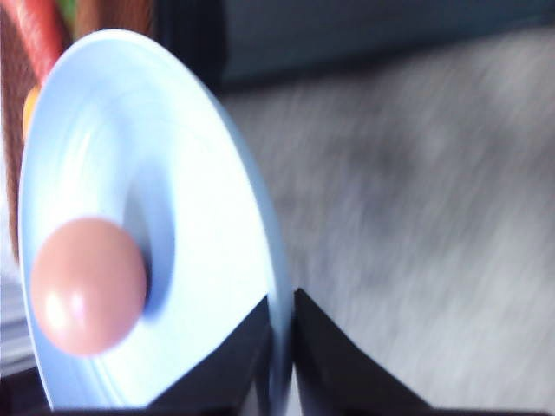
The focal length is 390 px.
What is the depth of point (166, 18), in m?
0.276
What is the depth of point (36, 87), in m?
0.326
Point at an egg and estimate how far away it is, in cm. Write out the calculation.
Pixel: (88, 273)
Endpoints: (88, 217), (88, 354)
Size in the image = 354 − 217 = 137 px
Actual size ≈ 5.9 cm
Distance = focal length × actual size ÷ size in the image = 390 × 5.9 ÷ 137 = 16.8 cm
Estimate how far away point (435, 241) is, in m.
0.168
